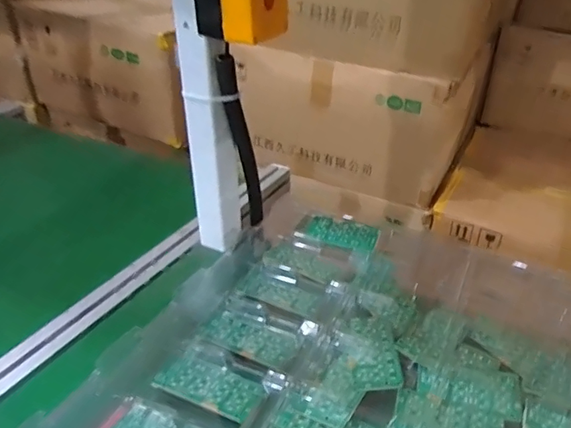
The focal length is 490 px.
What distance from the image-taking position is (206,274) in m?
0.588

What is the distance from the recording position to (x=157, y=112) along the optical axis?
1.223 metres

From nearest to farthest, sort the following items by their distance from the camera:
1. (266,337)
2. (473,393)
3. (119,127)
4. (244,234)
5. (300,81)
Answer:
(473,393) → (266,337) → (244,234) → (300,81) → (119,127)

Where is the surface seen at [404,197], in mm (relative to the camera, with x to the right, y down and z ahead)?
(249, -35, 995)

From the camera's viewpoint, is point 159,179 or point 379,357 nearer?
point 379,357

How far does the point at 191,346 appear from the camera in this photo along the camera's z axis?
0.502 m

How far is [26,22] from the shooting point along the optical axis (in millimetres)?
1174

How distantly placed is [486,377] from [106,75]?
1.032 m

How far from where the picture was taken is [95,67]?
3.836 feet

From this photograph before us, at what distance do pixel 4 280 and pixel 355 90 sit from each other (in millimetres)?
635

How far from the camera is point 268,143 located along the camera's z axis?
1.097m

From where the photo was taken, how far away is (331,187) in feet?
3.506

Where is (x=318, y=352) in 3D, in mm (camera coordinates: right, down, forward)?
(35, 137, 491)

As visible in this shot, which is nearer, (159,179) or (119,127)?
(159,179)

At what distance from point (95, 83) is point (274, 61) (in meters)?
0.448

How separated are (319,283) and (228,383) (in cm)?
16.6

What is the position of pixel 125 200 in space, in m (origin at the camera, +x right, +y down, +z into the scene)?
(-0.253, -0.023, 0.852)

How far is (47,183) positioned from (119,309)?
0.648 m

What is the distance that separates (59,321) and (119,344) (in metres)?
0.119

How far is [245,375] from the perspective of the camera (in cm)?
47.8

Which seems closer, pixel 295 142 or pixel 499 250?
pixel 499 250

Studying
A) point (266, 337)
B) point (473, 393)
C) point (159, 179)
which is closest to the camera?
point (473, 393)

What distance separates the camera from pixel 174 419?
0.434 m
